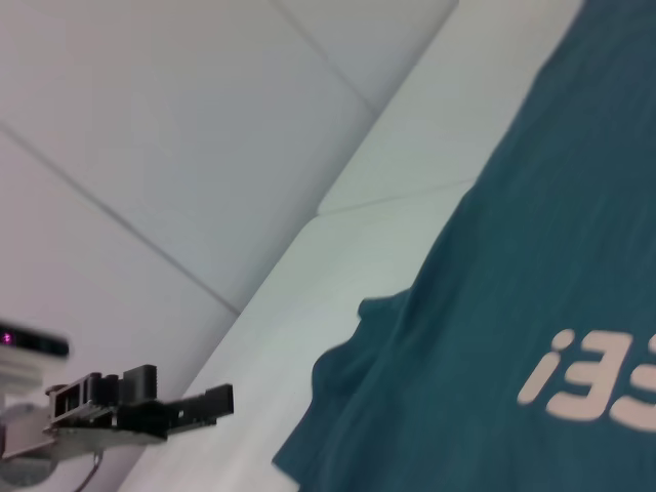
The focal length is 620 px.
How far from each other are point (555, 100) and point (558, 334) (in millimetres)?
271

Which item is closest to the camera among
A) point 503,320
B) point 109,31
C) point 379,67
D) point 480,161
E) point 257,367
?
point 503,320

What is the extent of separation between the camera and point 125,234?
2.599 ft

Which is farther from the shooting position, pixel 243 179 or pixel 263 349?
pixel 243 179

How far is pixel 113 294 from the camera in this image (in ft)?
2.580

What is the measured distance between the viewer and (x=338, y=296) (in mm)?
636

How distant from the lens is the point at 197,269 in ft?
2.773

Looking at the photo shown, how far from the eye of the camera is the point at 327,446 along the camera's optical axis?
0.457 metres

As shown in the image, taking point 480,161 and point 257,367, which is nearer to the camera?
point 480,161

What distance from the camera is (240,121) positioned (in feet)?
2.834

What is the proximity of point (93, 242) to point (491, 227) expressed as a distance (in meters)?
0.502

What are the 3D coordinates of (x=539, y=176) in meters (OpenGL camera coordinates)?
(0.164, 0.058, -0.498)

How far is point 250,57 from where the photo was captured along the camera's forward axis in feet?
2.836

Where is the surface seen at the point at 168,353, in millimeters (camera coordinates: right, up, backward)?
(-219, -138, -828)

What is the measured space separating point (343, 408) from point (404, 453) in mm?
86

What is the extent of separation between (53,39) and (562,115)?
0.571 meters

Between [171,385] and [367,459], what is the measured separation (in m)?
0.479

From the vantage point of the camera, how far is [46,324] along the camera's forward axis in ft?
2.442

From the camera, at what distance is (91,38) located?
753 millimetres

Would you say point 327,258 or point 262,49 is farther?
point 262,49

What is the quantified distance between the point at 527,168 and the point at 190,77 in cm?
48.9

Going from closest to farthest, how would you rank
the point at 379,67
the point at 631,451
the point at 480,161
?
the point at 631,451 → the point at 480,161 → the point at 379,67

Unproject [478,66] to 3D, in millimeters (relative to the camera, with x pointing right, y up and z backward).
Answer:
(180, 228, -780)
